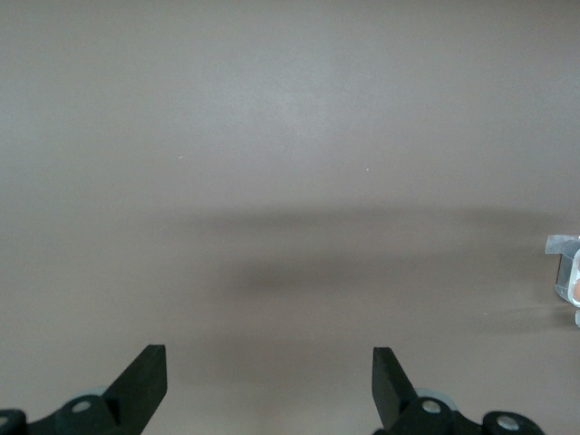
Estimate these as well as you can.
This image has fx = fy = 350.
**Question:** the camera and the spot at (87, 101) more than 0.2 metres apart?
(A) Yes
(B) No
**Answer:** A

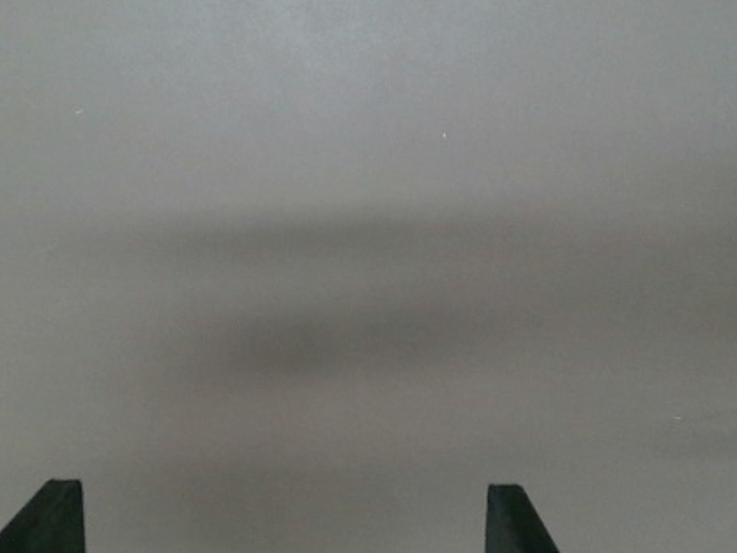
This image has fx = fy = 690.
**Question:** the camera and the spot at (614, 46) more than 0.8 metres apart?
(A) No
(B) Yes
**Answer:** A

